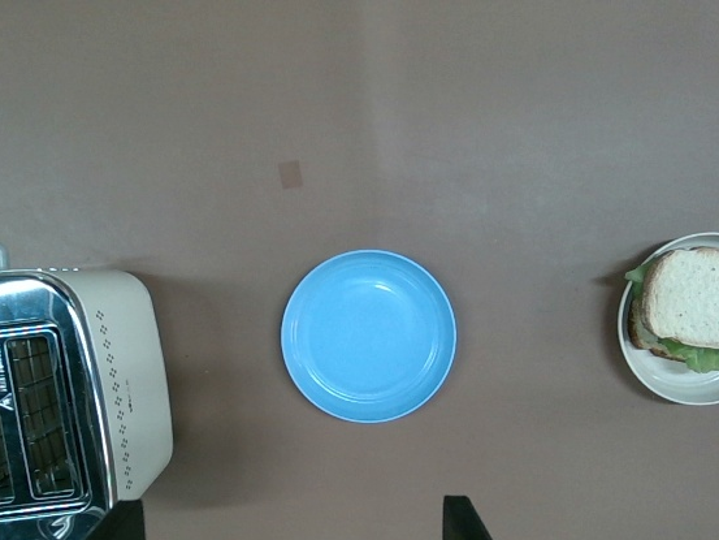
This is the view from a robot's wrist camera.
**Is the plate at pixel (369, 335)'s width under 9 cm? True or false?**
false

